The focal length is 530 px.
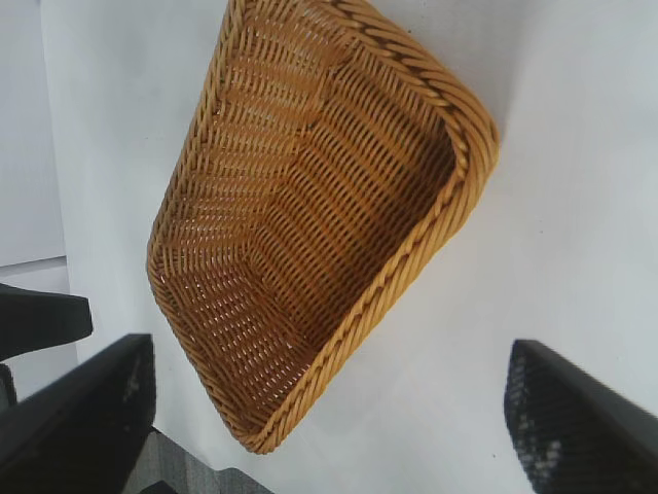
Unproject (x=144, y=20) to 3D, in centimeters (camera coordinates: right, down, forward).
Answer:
(-17.5, -20.0, 49.5)

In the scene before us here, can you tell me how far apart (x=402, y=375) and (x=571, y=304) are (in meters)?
0.121

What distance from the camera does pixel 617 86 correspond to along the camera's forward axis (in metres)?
0.250

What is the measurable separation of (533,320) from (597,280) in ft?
0.133

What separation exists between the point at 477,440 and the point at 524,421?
0.230m

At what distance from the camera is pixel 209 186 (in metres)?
0.373

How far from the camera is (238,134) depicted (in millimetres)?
354

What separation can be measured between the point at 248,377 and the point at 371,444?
0.099 meters

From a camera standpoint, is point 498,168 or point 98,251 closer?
point 498,168

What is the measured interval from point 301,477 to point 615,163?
32.6 centimetres

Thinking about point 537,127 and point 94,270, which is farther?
point 94,270

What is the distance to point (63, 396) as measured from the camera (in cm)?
8.8

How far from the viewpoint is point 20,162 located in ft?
2.113

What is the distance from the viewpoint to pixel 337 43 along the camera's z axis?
13.38 inches

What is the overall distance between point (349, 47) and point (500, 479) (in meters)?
0.280

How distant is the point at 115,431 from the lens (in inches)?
3.97

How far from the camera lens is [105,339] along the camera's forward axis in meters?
0.617

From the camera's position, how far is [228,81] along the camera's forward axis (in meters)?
0.326

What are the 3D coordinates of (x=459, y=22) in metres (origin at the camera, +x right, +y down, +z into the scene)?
(0.071, -0.119, 0.296)

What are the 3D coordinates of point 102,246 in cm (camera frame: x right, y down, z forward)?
(-25.8, 1.2, 59.6)

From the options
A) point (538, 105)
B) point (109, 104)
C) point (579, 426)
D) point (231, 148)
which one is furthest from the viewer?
point (109, 104)

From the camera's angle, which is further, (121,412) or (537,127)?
(537,127)

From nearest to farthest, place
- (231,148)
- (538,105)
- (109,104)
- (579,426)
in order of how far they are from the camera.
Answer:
(579,426) < (538,105) < (231,148) < (109,104)
